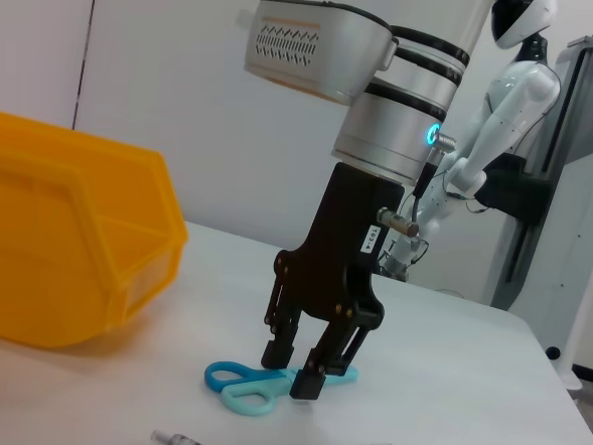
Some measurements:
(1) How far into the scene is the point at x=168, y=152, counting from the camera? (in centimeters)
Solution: About 79.6 cm from the camera.
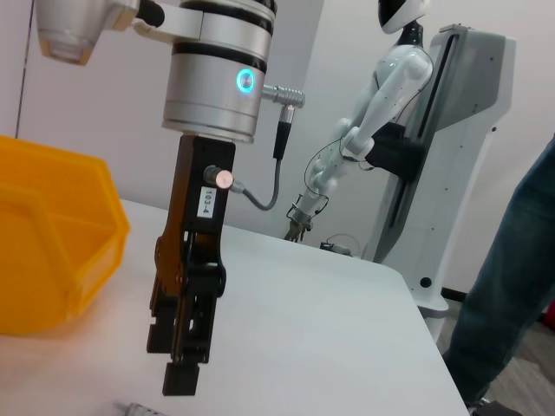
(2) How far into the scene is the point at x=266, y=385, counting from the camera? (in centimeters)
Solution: About 41.9 cm from the camera.
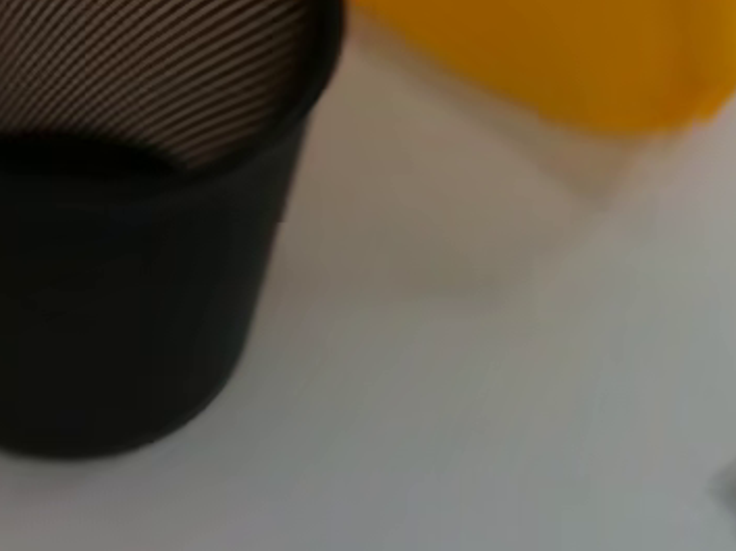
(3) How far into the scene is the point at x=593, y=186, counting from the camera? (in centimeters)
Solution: About 32.5 cm from the camera.
